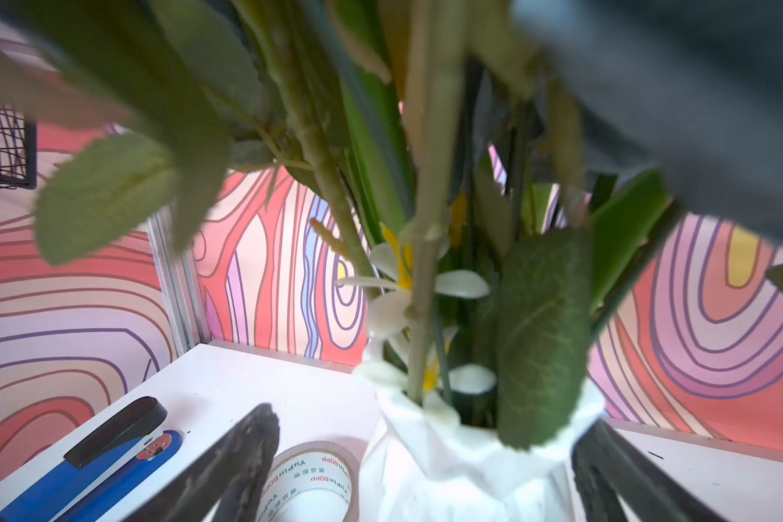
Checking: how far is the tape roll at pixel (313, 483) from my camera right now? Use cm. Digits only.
28.0

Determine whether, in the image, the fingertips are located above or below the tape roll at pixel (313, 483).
above

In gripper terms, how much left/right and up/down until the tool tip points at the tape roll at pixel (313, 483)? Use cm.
left: 9.9, down: 22.1

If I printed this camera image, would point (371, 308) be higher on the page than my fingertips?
yes

